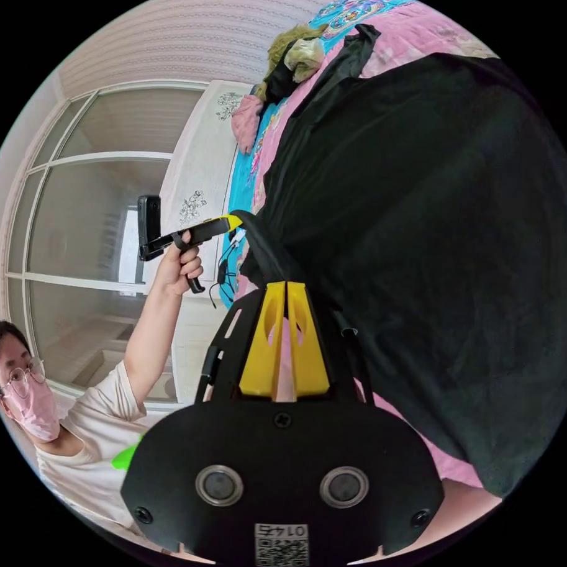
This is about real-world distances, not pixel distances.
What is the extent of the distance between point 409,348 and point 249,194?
83.1cm

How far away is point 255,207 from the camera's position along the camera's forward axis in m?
0.615

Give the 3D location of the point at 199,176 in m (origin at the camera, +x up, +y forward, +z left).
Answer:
(0.742, 0.995, 0.584)

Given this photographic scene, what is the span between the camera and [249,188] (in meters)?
0.758

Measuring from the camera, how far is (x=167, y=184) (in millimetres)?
928

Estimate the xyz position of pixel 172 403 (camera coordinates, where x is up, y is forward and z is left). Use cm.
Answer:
(-105.3, 112.6, 97.3)

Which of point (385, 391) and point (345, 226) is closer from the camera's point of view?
point (385, 391)

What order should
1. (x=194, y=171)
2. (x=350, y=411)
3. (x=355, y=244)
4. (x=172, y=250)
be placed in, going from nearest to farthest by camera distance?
(x=350, y=411) < (x=355, y=244) < (x=172, y=250) < (x=194, y=171)

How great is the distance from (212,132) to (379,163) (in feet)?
4.835

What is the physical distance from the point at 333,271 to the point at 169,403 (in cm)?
174.8

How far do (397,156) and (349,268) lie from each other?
14.2 centimetres

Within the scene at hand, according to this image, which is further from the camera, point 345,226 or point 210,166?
point 210,166

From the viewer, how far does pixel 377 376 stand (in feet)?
0.496

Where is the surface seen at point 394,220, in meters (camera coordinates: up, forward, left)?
(0.061, 0.145, -0.109)

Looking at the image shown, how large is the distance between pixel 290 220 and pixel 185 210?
1.010 meters

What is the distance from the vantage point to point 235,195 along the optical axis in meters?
1.024

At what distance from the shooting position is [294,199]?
0.317 metres

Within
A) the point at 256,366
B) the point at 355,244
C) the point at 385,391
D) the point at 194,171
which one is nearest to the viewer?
the point at 256,366

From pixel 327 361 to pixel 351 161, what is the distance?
244 millimetres

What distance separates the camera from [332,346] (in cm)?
7.4

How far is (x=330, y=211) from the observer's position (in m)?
0.226

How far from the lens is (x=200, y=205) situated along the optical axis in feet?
3.357
